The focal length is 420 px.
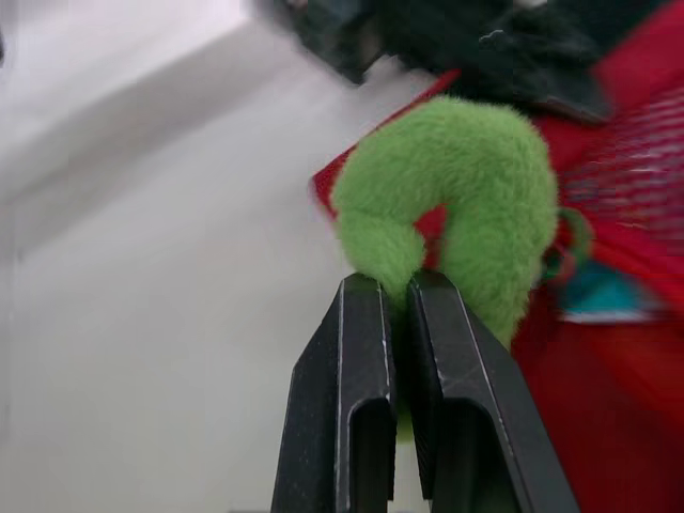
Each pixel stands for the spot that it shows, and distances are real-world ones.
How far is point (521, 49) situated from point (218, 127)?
0.419ft

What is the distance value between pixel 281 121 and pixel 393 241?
0.11m

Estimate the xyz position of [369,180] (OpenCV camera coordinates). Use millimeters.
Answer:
(5, -16, 89)

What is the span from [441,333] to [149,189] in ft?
0.49

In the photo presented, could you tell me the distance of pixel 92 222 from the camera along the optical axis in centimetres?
17.0

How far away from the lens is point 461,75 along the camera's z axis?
4.99 inches

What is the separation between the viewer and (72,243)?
0.543ft

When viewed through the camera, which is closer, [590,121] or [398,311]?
[398,311]

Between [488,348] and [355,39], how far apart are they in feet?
0.35

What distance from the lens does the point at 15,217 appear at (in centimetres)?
18.1

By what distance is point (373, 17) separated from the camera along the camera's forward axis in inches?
5.08

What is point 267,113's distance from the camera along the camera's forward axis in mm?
185

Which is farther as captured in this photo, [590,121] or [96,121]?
[96,121]

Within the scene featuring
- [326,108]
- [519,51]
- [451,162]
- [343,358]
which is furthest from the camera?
[326,108]

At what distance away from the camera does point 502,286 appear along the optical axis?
8.6 centimetres

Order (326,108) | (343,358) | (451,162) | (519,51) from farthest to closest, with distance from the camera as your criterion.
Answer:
(326,108), (519,51), (451,162), (343,358)

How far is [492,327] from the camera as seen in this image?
0.09 m

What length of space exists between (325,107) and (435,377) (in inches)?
5.64

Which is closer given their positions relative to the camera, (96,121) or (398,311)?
(398,311)

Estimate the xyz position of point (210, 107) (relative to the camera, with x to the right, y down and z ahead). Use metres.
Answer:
(-0.064, -0.070, 0.197)

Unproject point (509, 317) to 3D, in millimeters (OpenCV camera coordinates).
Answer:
(35, 13, 88)

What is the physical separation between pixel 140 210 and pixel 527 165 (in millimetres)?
147

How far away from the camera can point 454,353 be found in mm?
64
